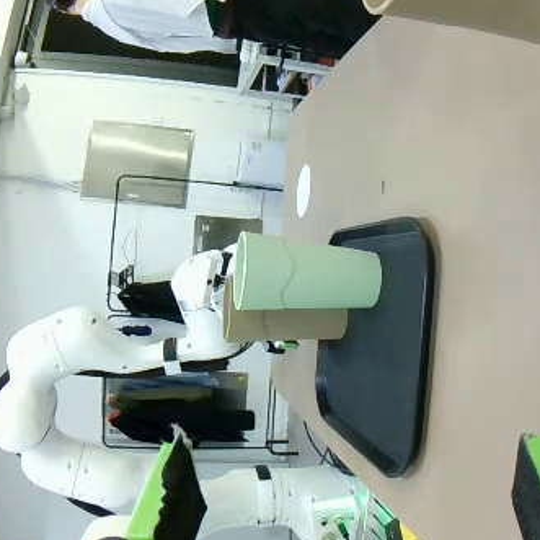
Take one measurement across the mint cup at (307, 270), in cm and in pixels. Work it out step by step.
Real size ~ 6.8 cm
Endpoints: (307, 245), (307, 307)
Size in pixels = 307 - 245 = 62 px
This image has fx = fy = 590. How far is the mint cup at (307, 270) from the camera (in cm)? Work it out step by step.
Depth = focal length * real size / size in pixels = 590 * 6.8 / 62 = 64.7 cm
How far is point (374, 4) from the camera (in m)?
0.285
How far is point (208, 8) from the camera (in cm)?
223.3
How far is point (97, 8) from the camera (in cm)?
218.9
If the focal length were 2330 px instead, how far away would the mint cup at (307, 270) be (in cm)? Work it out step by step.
Depth = focal length * real size / size in pixels = 2330 * 6.8 / 62 = 255.5 cm
